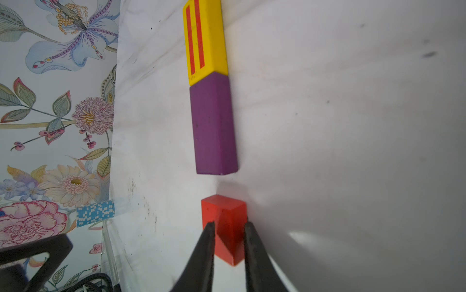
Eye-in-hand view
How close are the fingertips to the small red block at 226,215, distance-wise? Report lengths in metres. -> 0.011 m
